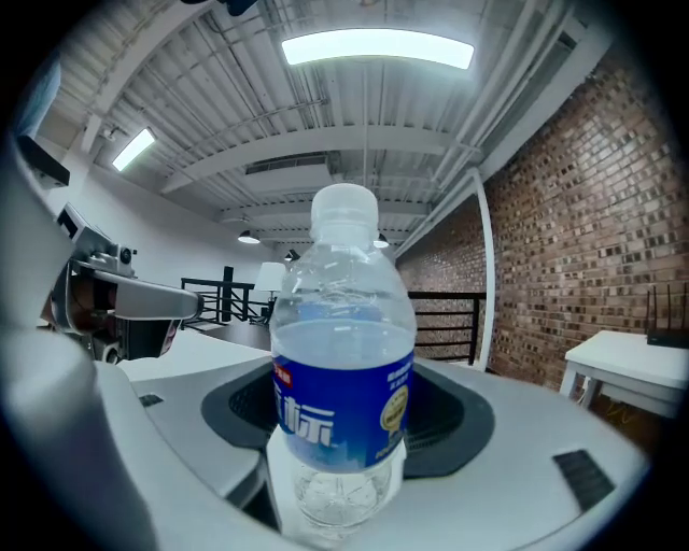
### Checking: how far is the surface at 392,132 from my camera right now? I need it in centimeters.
152.8

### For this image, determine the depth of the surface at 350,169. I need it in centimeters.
252.4

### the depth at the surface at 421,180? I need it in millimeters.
2468

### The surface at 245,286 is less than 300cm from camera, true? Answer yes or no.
Yes.

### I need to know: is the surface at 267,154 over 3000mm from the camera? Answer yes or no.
No.

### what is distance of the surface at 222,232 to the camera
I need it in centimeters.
384.7

